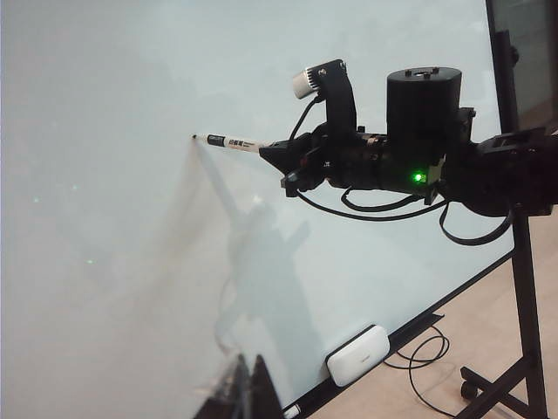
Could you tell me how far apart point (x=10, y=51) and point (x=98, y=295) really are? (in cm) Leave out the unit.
30.3

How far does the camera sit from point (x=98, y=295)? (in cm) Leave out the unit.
52.1

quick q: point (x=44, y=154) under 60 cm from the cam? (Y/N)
Y

